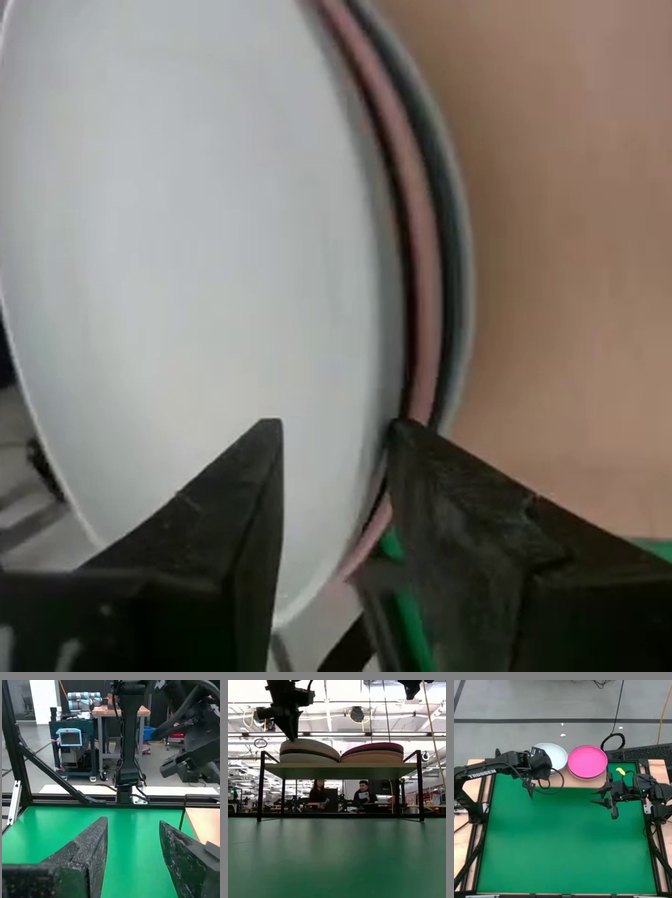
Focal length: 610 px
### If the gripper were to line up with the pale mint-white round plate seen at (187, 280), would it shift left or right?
left

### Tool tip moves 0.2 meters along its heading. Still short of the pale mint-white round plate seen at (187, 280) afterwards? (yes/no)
no

